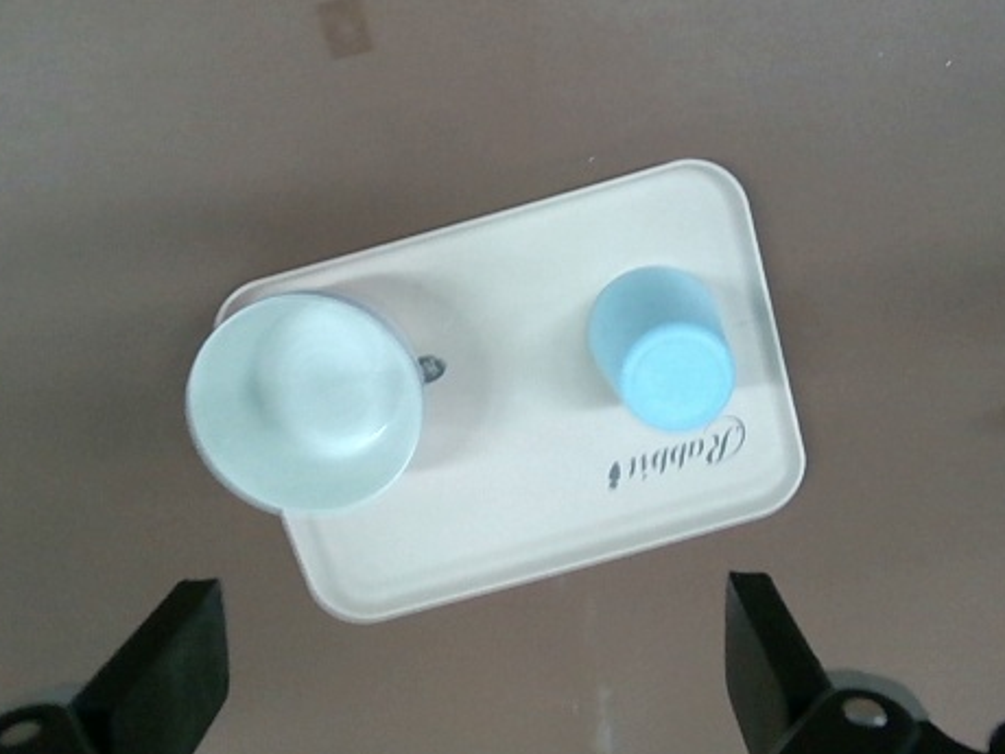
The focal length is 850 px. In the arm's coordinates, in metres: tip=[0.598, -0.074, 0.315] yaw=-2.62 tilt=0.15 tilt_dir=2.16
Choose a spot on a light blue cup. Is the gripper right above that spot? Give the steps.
Light blue cup: at (660, 348)
Going straight down, the gripper lands at: (507, 247)
Error right in the picture ~ 0.073 m
Error up in the picture ~ -0.030 m
Picture right, in the arm's axes = (cos(yaw), sin(yaw)) = (cos(-2.62), sin(-2.62)) = (-0.867, -0.498)
Picture up, in the arm's axes = (-sin(yaw), cos(yaw)) = (0.498, -0.867)
Move = error right * picture right + error up * picture up = 0.073 * (-0.867, -0.498) + (-0.030) * (0.498, -0.867) = (-0.078, -0.010) m
New position = tip + move = (0.598, -0.074) + (-0.078, -0.010) = (0.520, -0.084) m
Distance to move = sqrt((-0.078)**2 + (-0.010)**2) = 0.079 m
Lined up (within 0.02 m)? 0.079 >= 0.02, so no
